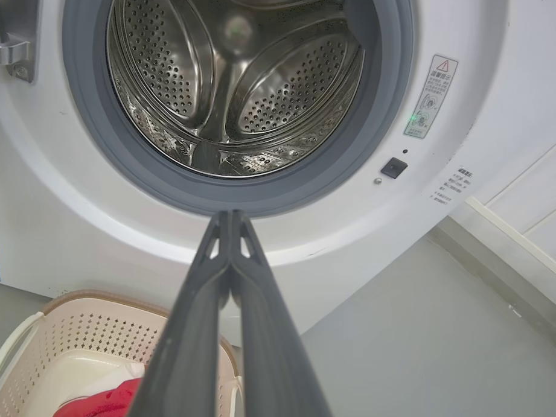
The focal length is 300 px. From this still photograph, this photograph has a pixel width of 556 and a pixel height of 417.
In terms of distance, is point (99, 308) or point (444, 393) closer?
point (99, 308)

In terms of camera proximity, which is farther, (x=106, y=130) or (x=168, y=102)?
(x=168, y=102)

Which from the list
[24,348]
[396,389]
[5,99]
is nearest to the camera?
[5,99]

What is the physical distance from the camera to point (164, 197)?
14.83 inches

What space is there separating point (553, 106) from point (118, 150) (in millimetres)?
464

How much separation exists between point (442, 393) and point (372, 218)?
72.9cm

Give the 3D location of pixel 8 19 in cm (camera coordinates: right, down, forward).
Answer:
(-24.8, -17.7, 23.0)

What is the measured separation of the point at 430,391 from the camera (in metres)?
0.829

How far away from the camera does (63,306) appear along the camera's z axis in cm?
38.0

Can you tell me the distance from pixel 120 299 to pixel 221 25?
1.828 feet

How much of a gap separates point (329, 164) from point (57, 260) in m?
0.421

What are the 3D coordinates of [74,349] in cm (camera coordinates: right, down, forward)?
(-33.8, 23.7, 45.2)

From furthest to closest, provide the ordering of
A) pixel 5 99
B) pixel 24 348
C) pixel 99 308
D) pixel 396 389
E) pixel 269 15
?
1. pixel 396 389
2. pixel 269 15
3. pixel 99 308
4. pixel 24 348
5. pixel 5 99

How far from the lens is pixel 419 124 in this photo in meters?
0.341

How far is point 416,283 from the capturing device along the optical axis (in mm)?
1187

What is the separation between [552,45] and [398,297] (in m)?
0.926

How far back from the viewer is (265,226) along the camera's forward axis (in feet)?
1.382

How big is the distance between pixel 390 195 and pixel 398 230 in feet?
0.169

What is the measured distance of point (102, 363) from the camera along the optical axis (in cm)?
47.2

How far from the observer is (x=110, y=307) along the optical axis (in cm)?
42.4

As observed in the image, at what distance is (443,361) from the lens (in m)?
0.943

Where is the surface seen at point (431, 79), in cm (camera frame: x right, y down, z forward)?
(15.1, -12.8, 31.1)
